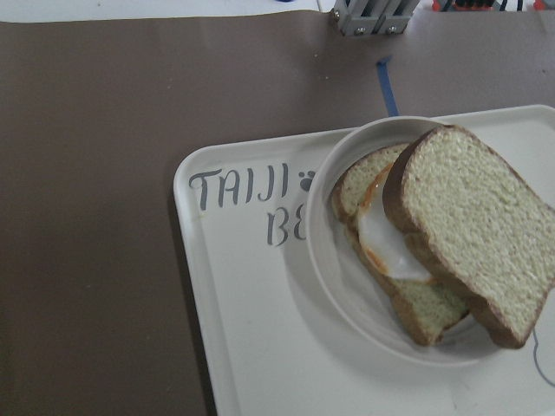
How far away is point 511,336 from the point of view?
0.271 m

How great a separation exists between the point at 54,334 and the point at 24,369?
0.026m

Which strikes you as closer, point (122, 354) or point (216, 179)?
point (122, 354)

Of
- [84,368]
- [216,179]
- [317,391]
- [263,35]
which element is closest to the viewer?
[84,368]

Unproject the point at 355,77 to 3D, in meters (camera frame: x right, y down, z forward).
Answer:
(0.072, -0.124, 0.375)

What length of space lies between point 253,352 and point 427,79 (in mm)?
298

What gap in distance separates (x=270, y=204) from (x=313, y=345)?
11.1 cm

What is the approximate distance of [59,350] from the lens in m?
0.264

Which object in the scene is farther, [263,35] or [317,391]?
[263,35]

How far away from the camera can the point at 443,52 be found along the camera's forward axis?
40.5 cm

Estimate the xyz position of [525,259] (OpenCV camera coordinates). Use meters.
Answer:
(0.176, 0.035, 0.286)

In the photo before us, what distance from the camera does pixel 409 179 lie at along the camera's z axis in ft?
0.911

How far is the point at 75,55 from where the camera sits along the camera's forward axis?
12.95 inches

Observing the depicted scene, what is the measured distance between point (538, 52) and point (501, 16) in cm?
5.5

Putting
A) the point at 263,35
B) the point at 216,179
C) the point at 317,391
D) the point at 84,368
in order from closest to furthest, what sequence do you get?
the point at 84,368, the point at 317,391, the point at 216,179, the point at 263,35

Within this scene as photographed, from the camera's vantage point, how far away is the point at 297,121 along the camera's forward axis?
35.0cm

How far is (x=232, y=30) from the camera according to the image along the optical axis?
365mm

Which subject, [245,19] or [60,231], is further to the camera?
[245,19]

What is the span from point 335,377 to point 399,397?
0.050 metres

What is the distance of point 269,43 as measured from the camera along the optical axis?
0.368m

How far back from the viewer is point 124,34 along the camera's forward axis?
1.126 feet

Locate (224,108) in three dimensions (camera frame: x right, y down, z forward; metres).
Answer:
(-0.045, -0.086, 0.340)

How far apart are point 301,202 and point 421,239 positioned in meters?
0.097
